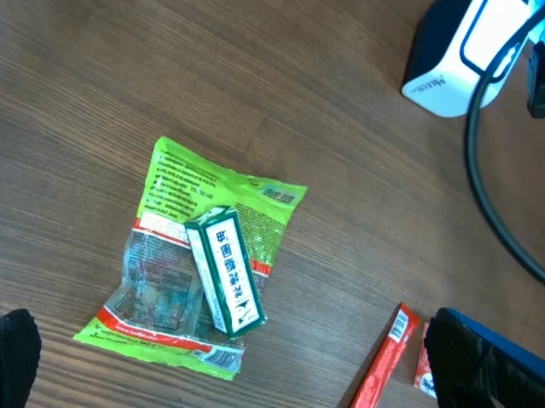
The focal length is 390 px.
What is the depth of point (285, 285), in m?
0.366
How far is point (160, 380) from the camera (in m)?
0.316
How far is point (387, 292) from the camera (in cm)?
42.1
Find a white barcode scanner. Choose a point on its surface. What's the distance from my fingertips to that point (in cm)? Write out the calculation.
Where the fingertips would meet: at (231, 330), depth ≈ 9.5 cm
White barcode scanner: at (471, 19), depth ≈ 36.8 cm
Ahead = object depth - fingertip depth = 36.8 - 9.5 = 27.3 cm
Right of the fingertips ≈ 22.5 cm
Down from the fingertips ≈ -19.7 cm
Straight-line distance = √(ahead² + right² + down²) = √(27.3² + 22.5² + (-19.7)²) = 40.5 cm
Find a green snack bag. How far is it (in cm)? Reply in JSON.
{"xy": [152, 324], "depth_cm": 27.7}
